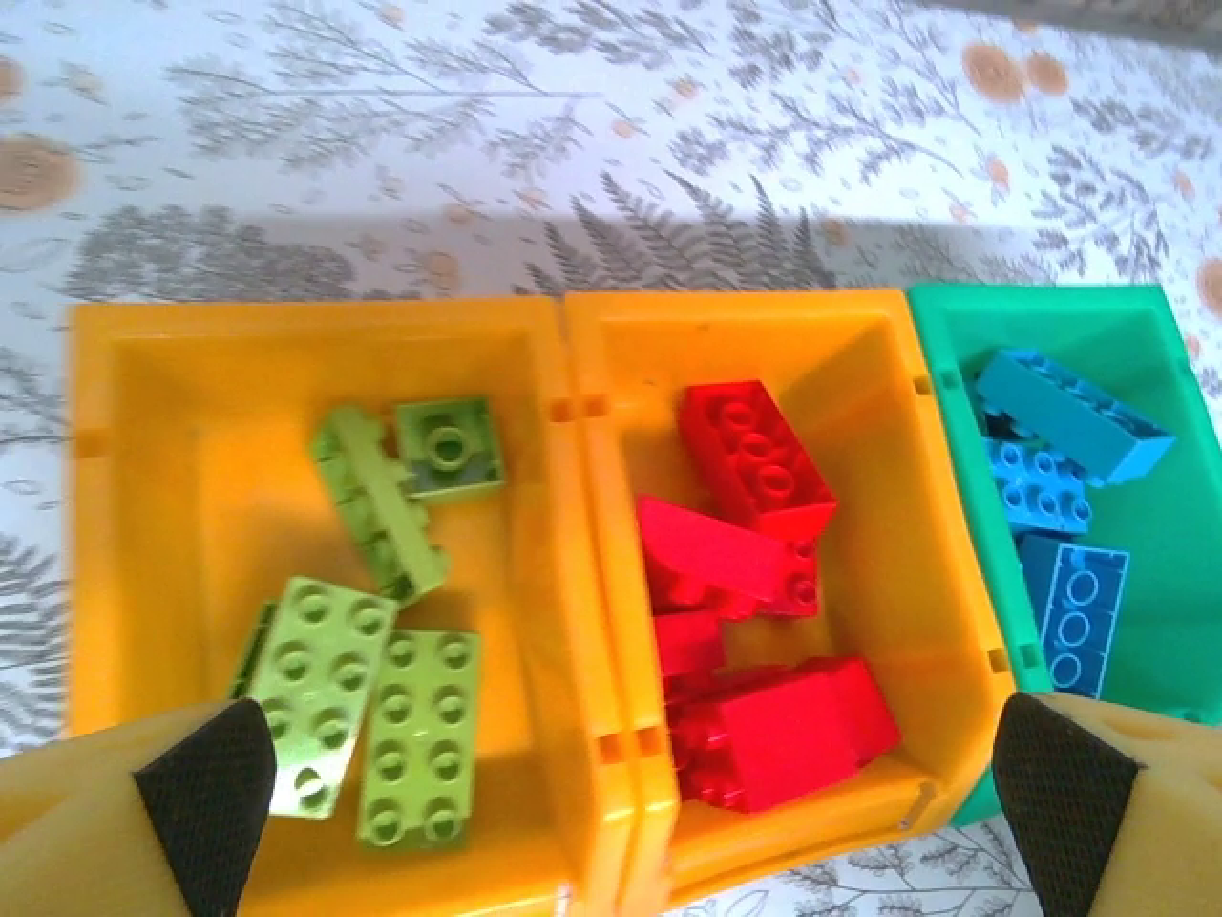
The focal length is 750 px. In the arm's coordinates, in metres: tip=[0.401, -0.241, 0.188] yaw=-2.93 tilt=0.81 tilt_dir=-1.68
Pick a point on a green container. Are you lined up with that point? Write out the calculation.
Green container: at (1114, 335)
Going straight down, the gripper lands at: (482, 711)
Offset right in the picture ~ 0.237 m
Offset up in the picture ~ 0.136 m
Picture right, in the arm's axes = (cos(yaw), sin(yaw)) = (cos(-2.93), sin(-2.93)) = (-0.978, -0.210)
Picture up, in the arm's axes = (-sin(yaw), cos(yaw)) = (0.210, -0.978)
Move = offset right * picture right + offset up * picture up = 0.237 * (-0.978, -0.210) + 0.136 * (0.210, -0.978) = (-0.203, -0.183) m
Goal = tip + move = (0.401, -0.241) + (-0.203, -0.183) = (0.198, -0.424) m
Distance to move = sqrt((-0.203)**2 + (-0.183)**2) = 0.273 m
Lined up (within 0.02 m)? 0.273 >= 0.02, so no
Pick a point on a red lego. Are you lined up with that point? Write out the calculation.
Red lego: at (757, 469)
Going straight down, the gripper lands at: (482, 711)
Offset right in the picture ~ 0.091 m
Offset up in the picture ~ 0.080 m
Picture right, in the arm's axes = (cos(yaw), sin(yaw)) = (cos(-2.93), sin(-2.93)) = (-0.978, -0.210)
Picture up, in the arm's axes = (-sin(yaw), cos(yaw)) = (0.210, -0.978)
Move = offset right * picture right + offset up * picture up = 0.091 * (-0.978, -0.210) + 0.080 * (0.210, -0.978) = (-0.072, -0.097) m
Goal = tip + move = (0.401, -0.241) + (-0.072, -0.097) = (0.329, -0.338) m
Distance to move = sqrt((-0.072)**2 + (-0.097)**2) = 0.121 m
Lined up (within 0.02 m)? 0.121 >= 0.02, so no
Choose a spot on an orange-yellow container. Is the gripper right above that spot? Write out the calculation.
Orange-yellow container: at (837, 358)
Going straight down, the gripper lands at: (482, 711)
Offset right in the picture ~ 0.117 m
Offset up in the picture ~ 0.118 m
Picture right, in the arm's axes = (cos(yaw), sin(yaw)) = (cos(-2.93), sin(-2.93)) = (-0.978, -0.210)
Picture up, in the arm's axes = (-sin(yaw), cos(yaw)) = (0.210, -0.978)
Move = offset right * picture right + offset up * picture up = 0.117 * (-0.978, -0.210) + 0.118 * (0.210, -0.978) = (-0.090, -0.140) m
Goal = tip + move = (0.401, -0.241) + (-0.090, -0.140) = (0.311, -0.381) m
Distance to move = sqrt((-0.090)**2 + (-0.140)**2) = 0.166 m
Lined up (within 0.02 m)? 0.166 >= 0.02, so no
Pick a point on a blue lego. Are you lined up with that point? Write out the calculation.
Blue lego: at (1054, 405)
Going straight down, the gripper lands at: (482, 711)
Offset right in the picture ~ 0.205 m
Offset up in the picture ~ 0.105 m
Picture right, in the arm's axes = (cos(yaw), sin(yaw)) = (cos(-2.93), sin(-2.93)) = (-0.978, -0.210)
Picture up, in the arm's axes = (-sin(yaw), cos(yaw)) = (0.210, -0.978)
Move = offset right * picture right + offset up * picture up = 0.205 * (-0.978, -0.210) + 0.105 * (0.210, -0.978) = (-0.178, -0.146) m
Goal = tip + move = (0.401, -0.241) + (-0.178, -0.146) = (0.223, -0.387) m
Distance to move = sqrt((-0.178)**2 + (-0.146)**2) = 0.230 m
Lined up (within 0.02 m)? 0.230 >= 0.02, so no
